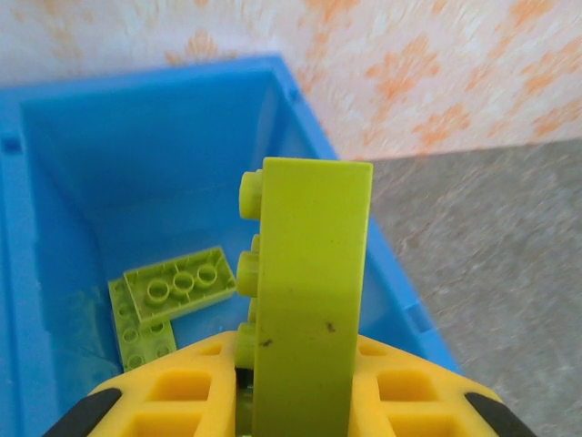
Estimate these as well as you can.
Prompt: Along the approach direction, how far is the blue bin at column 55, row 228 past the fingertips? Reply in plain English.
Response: 80 mm from the fingertips.

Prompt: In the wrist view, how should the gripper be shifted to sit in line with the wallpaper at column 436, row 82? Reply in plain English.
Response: Move 114 mm right and 47 mm up to align with the wallpaper at column 436, row 82.

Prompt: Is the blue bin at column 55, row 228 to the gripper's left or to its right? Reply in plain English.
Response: Left for the blue bin at column 55, row 228.

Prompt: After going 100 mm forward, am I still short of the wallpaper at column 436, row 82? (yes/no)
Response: yes

